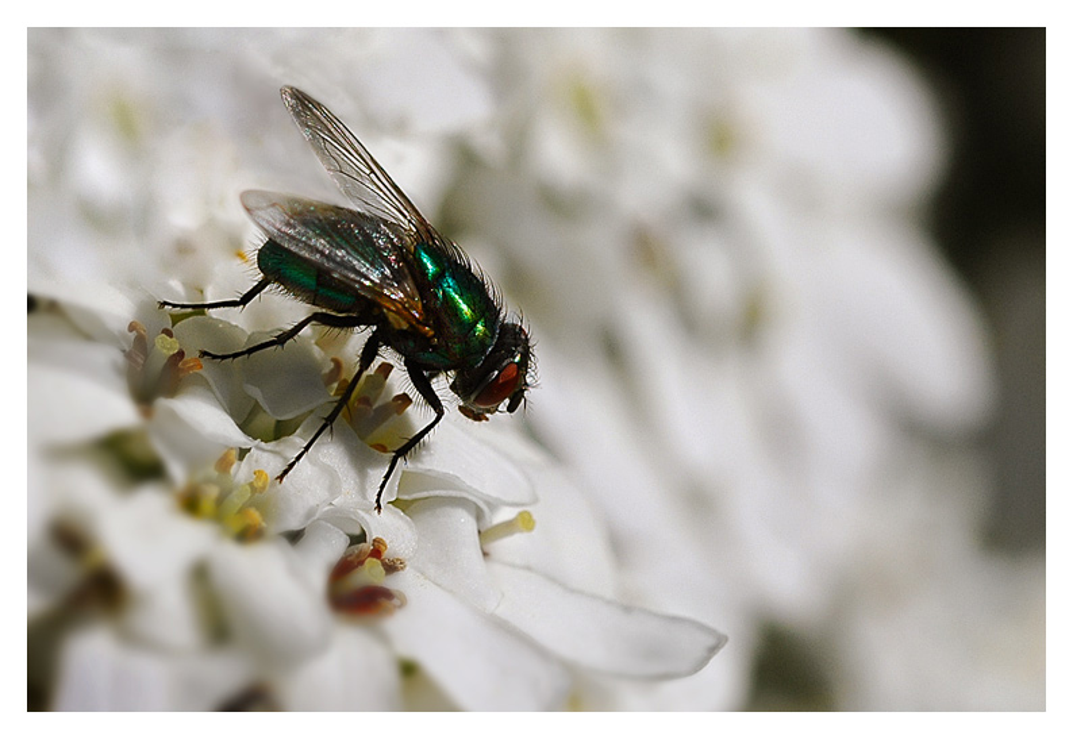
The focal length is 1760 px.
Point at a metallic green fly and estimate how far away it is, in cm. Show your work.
Pixel: (380, 285)
Opposite edges: (283, 91), (510, 411)
Span in pixels = sqrt((510 - 283)**2 + (411 - 91)**2) = 392 px
True span ~ 1.1 cm
Distance from the camera = focal length * true span / span in pixels = 1760 * 1.1 / 392 = 4.9 cm
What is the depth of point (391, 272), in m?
0.051
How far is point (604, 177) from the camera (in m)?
0.066
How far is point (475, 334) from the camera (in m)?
0.052
